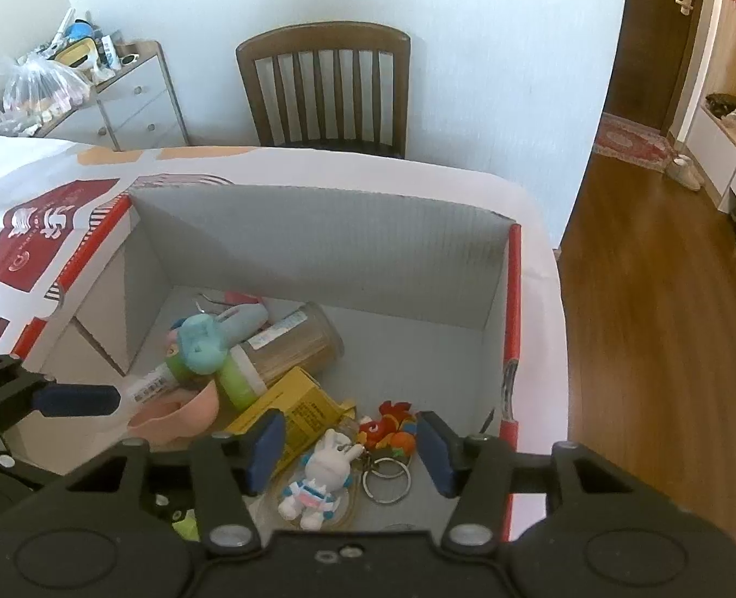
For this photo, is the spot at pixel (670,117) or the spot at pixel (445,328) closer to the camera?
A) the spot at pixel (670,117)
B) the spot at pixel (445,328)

B

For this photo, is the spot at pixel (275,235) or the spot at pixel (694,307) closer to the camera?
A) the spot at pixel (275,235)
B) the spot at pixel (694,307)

A

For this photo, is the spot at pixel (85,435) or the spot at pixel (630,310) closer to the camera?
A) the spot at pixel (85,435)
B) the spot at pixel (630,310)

A

